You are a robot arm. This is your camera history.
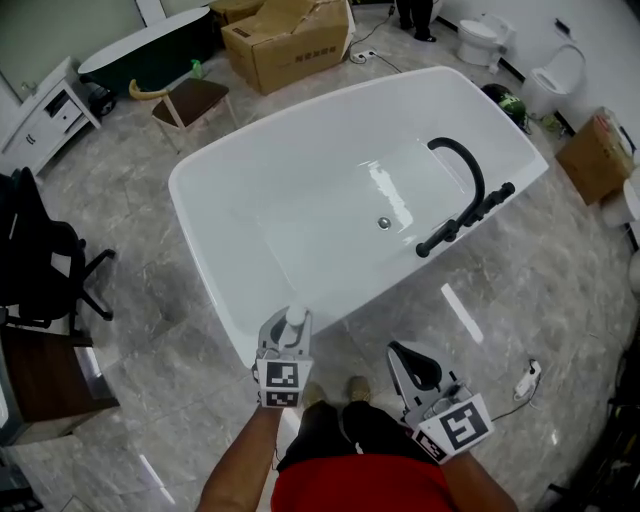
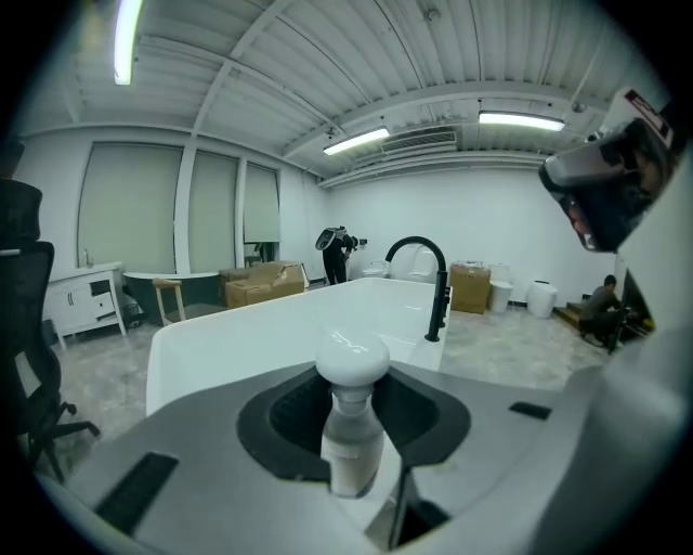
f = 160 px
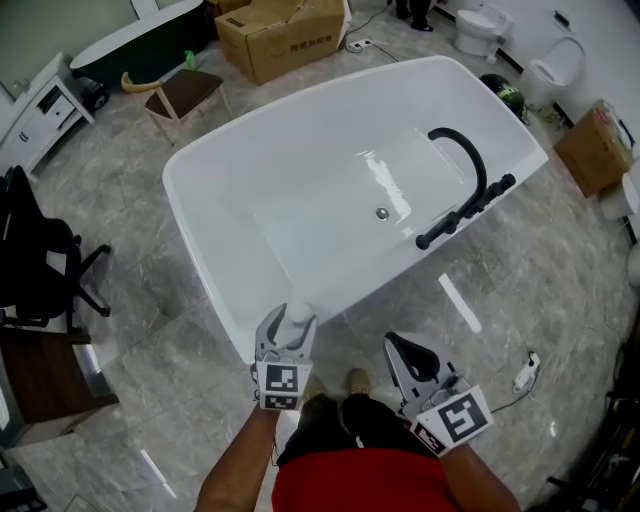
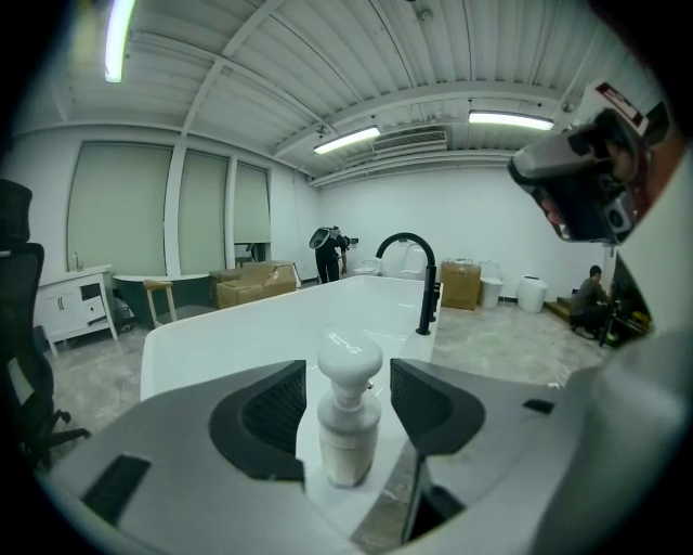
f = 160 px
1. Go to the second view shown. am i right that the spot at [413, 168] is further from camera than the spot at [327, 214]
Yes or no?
no
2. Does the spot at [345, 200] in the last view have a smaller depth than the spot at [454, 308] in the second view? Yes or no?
no
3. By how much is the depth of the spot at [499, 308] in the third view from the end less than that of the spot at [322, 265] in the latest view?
1.13 m
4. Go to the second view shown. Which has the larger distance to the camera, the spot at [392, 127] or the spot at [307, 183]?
the spot at [307, 183]
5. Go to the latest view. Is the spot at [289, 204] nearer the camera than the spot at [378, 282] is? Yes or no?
no
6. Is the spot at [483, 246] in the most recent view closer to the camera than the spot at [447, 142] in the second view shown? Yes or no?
no
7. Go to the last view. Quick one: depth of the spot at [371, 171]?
3.19 m
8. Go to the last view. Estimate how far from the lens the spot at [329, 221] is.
3.97 m
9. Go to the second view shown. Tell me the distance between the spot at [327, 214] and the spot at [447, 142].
3.08 m
